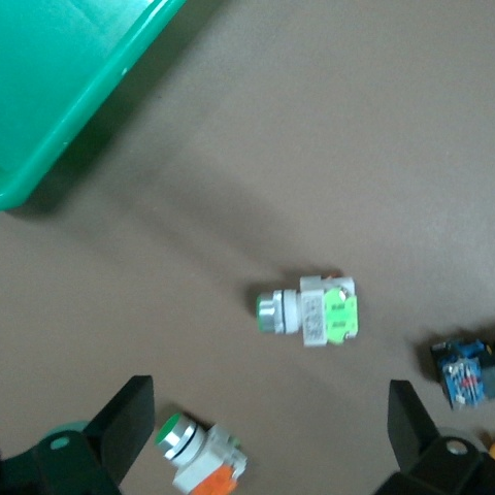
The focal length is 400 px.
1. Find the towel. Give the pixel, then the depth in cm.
Not in this picture
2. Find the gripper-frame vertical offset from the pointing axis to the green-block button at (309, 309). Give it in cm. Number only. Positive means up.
+2.0
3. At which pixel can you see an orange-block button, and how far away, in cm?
(201, 454), 27.2 cm
